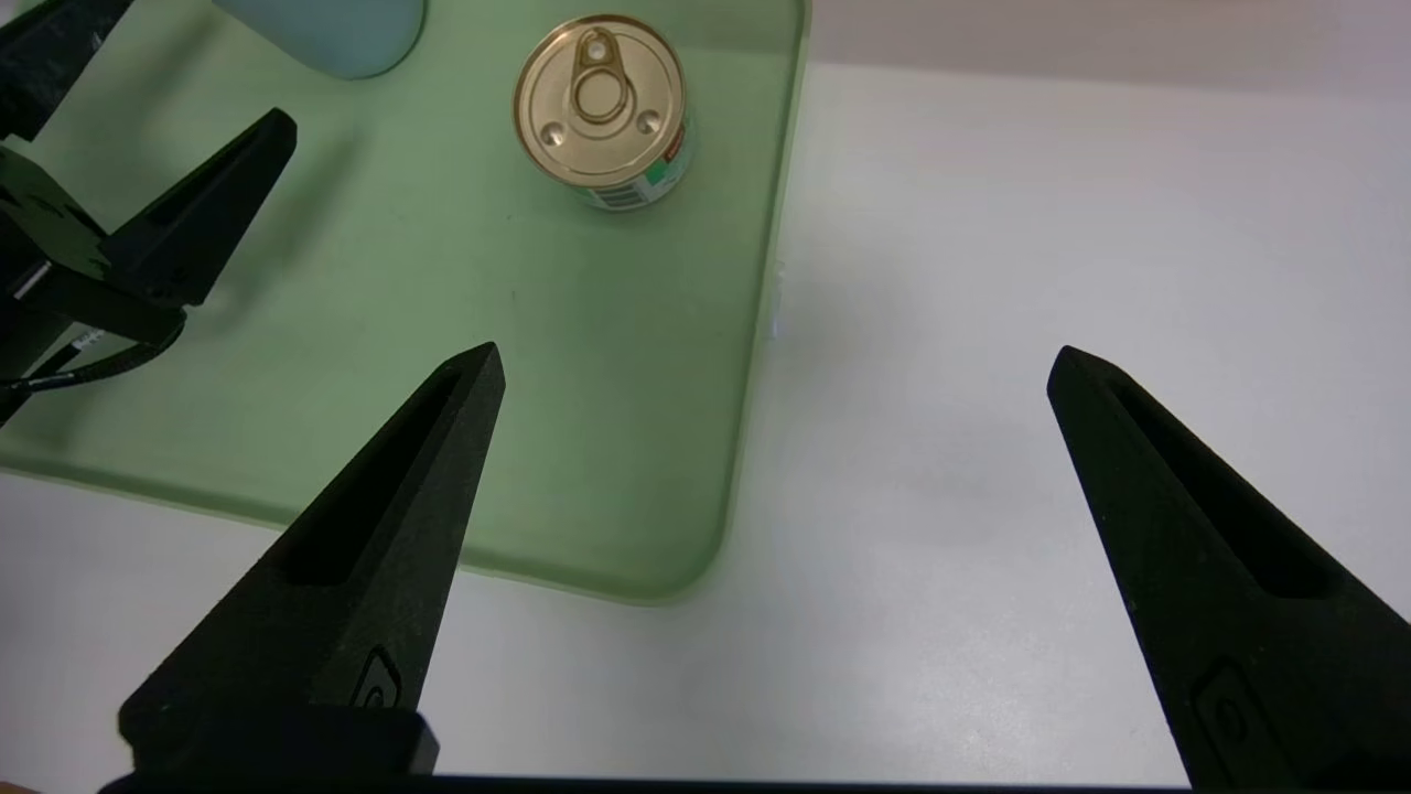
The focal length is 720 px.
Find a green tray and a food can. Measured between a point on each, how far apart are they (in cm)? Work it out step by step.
Green tray: pixel (423, 251), depth ≈ 31.3 cm
Food can: pixel (600, 92), depth ≈ 26.6 cm
Offset across the image ≈ 9.8 cm
Depth offset = 31.3 - 26.6 = 4.7 cm
Total distance = √(offset across the image² + depth offset²) = √(9.8² + 4.7²) = 10.9 cm
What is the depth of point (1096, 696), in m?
0.258
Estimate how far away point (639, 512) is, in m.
0.289
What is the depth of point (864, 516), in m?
0.276
